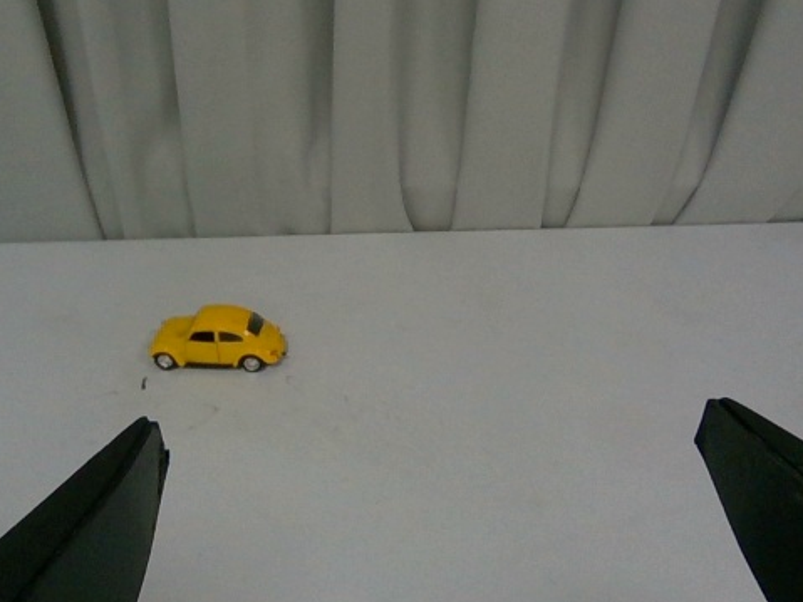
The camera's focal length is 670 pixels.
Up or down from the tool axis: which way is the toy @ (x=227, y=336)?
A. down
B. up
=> A
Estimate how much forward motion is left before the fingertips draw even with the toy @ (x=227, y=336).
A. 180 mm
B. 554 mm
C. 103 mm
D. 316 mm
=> D
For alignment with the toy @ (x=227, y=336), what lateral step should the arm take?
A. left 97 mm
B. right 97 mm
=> A
